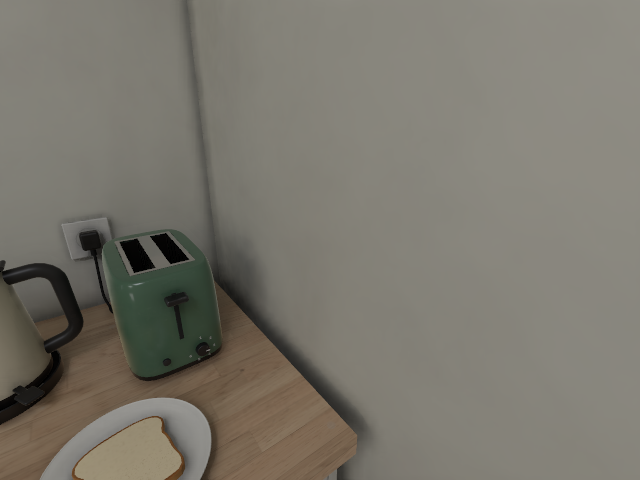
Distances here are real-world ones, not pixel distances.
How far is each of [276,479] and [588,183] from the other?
46.3cm

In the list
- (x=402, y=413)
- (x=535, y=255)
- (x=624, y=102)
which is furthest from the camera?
(x=402, y=413)

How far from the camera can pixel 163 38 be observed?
0.706 m

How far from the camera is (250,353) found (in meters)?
0.633

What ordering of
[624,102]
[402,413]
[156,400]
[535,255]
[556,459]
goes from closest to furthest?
[624,102]
[535,255]
[556,459]
[402,413]
[156,400]

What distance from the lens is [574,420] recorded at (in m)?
0.262

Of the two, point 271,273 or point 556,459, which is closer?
point 556,459

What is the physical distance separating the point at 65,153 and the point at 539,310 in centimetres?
83.6

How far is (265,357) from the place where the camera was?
62.3cm

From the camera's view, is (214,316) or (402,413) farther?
(214,316)

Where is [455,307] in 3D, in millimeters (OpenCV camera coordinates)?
(137, 68, 329)

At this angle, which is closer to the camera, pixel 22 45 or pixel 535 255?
pixel 535 255

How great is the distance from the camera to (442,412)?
1.226 ft

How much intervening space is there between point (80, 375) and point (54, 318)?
9.50 inches

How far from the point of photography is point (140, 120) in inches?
28.54

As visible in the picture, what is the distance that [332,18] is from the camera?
0.379 metres

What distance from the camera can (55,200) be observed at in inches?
26.66

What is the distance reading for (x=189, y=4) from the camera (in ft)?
2.308

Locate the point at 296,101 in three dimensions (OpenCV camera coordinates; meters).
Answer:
(-0.034, -0.199, 0.469)

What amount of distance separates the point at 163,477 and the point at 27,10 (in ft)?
2.581

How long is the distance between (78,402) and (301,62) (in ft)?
2.049

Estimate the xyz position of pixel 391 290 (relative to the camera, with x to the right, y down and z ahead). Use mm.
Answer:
(87, 61, 397)

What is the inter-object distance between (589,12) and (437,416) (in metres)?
0.392
